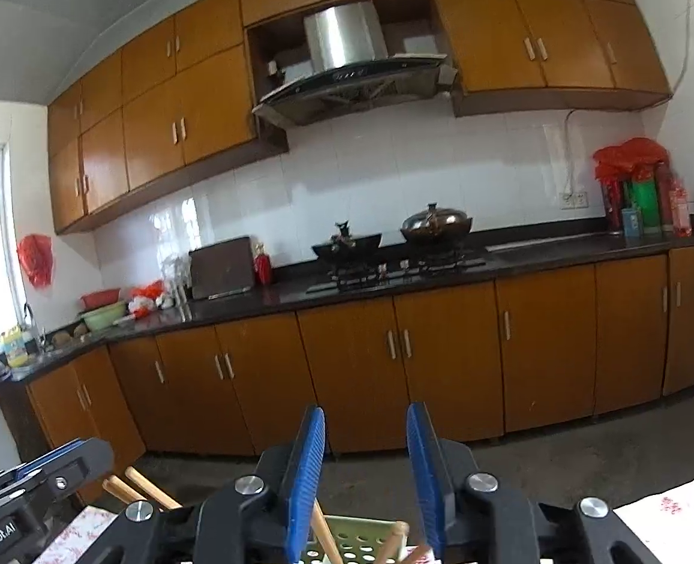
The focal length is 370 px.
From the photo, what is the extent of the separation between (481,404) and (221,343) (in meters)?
1.11

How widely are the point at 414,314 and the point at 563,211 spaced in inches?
41.61

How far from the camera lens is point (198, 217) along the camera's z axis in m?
2.08

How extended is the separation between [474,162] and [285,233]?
1.06 meters

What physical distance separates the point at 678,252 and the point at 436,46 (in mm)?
1525

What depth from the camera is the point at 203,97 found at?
155.7 centimetres

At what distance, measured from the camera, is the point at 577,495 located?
93.6 cm

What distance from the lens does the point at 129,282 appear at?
7.454 ft

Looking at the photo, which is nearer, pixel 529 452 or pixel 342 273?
pixel 529 452

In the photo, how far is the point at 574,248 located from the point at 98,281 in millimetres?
2913

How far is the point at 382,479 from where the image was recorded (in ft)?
4.43

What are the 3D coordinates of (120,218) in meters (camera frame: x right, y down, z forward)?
(-1.579, -0.482, 2.216)

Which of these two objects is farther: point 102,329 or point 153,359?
point 102,329

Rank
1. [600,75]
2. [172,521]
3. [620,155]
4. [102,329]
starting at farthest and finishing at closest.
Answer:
1. [102,329]
2. [620,155]
3. [600,75]
4. [172,521]

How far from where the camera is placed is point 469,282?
1.28m

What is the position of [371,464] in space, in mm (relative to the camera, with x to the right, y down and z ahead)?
(101, 786, 1468)

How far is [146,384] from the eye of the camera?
1.66m

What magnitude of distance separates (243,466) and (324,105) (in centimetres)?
178.5

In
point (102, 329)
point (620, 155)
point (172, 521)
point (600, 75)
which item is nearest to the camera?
point (172, 521)

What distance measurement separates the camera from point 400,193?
1.83m

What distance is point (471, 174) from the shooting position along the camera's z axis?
1.75 meters

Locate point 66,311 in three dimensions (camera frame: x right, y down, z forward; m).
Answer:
(-1.859, 0.133, 1.927)
